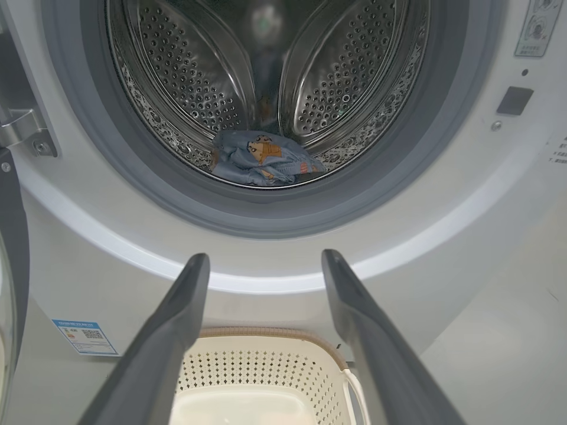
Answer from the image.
The blue sticker @ 85,337 lies at a distance from the spot at 452,179 of about 50.5 cm.
Looking through the camera, the spot at 3,54 is about 17.7 cm away.
Measured from the camera, the blue sticker @ 85,337 sits behind the spot at 452,179 by 9.8 cm.
Seen from the camera, the spot at 85,352 lies at a depth of 42.3 cm.
Going straight from the spot at 279,120 to the spot at 339,91 covers 12.5 cm.
From the lens, the spot at 68,292 is about 32.4 cm away.
As the crow flies, the spot at 3,54 to the spot at 85,352 is 42.7 cm.
